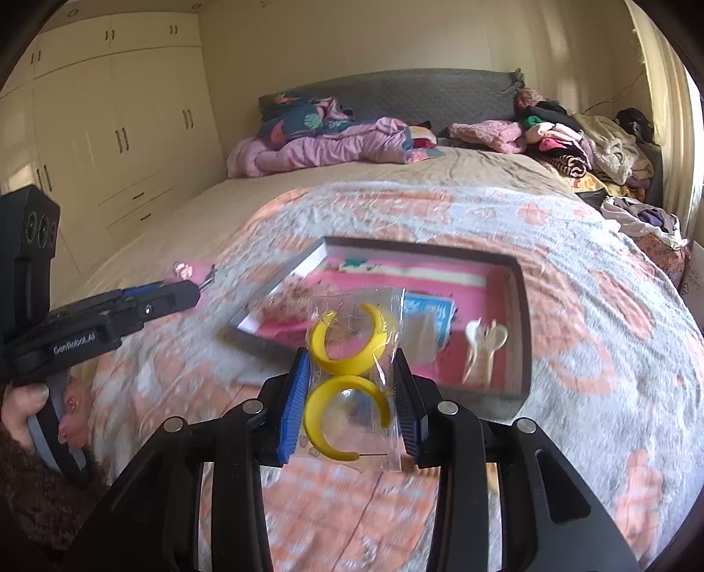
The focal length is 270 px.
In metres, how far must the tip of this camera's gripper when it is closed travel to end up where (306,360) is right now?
0.03

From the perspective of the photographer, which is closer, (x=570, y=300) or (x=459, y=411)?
(x=459, y=411)

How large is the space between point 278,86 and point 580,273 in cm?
261.0

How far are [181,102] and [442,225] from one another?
2.80m

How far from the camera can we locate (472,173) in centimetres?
85.0

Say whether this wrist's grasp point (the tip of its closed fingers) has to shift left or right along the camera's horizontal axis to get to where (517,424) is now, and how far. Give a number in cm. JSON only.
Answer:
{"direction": "right", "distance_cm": 4.9}

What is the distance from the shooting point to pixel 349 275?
0.39 metres

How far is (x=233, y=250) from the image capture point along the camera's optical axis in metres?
0.54

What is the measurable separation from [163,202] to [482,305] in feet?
8.41

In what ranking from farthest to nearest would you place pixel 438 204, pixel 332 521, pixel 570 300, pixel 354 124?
1. pixel 354 124
2. pixel 438 204
3. pixel 570 300
4. pixel 332 521

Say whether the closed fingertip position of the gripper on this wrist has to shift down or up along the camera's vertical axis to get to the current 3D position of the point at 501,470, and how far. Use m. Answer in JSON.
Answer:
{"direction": "down", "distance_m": 0.017}

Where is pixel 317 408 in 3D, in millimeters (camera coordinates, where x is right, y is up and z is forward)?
(-13, -48, 102)

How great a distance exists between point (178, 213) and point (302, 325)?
1.16 m

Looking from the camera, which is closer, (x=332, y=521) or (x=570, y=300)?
(x=332, y=521)

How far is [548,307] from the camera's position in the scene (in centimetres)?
27.1

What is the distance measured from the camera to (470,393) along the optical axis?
0.18 m

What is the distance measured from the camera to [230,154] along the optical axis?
149.1cm

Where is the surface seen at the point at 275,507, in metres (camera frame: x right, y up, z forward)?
(-0.057, -0.168, 0.152)

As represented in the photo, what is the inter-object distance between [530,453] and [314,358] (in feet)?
0.30

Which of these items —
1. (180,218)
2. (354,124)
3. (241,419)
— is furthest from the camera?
(354,124)

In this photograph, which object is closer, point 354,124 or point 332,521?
point 332,521

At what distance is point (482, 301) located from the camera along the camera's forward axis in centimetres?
30.6

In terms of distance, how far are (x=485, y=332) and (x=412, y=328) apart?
0.07m

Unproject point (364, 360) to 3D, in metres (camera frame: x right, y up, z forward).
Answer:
(0.006, -0.028, 0.105)

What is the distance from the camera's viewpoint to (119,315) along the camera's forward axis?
0.10m

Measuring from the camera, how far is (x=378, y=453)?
0.300 ft

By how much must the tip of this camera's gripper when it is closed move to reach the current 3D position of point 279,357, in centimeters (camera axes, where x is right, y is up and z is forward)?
(-7.1, -3.2, 13.0)
